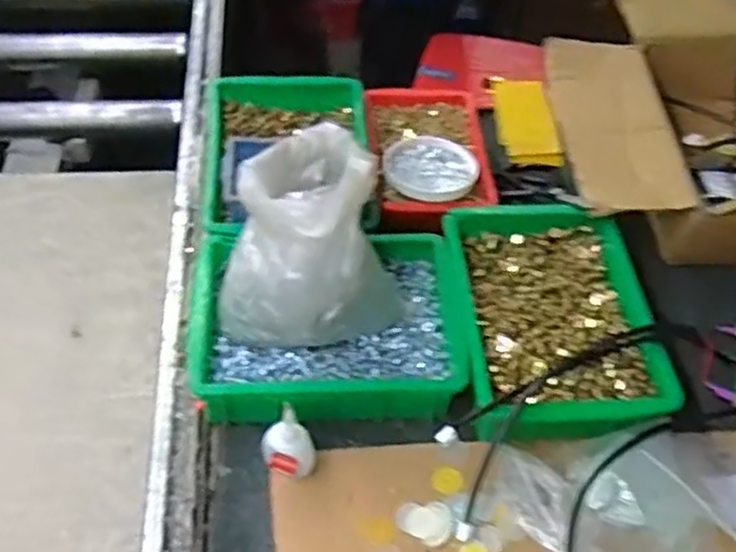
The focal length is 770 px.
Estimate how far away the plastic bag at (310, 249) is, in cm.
69.5
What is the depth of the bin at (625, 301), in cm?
74.0
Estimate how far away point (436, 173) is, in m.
0.851
